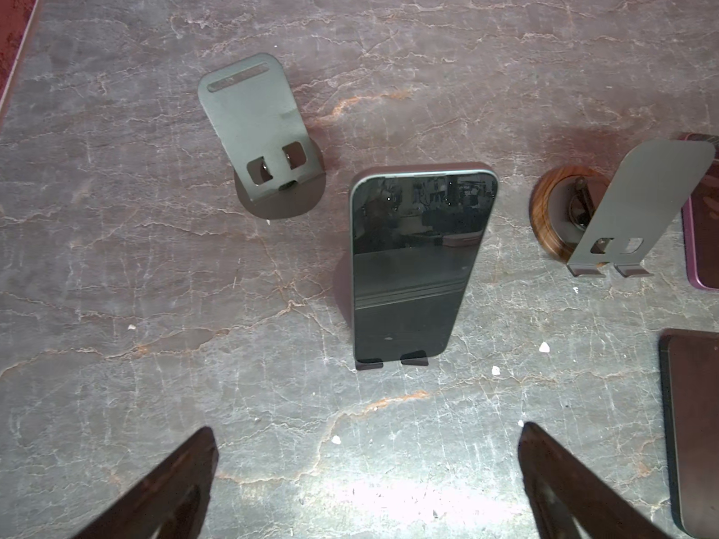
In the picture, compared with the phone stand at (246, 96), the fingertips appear lower.
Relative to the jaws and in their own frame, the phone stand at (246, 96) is 79 mm left, 92 mm up and 172 mm forward.
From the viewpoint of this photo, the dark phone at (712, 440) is 253 mm away.
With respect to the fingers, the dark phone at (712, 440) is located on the right.
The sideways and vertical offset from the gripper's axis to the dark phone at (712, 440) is 289 mm right and 145 mm down.
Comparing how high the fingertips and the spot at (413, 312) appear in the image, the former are lower.
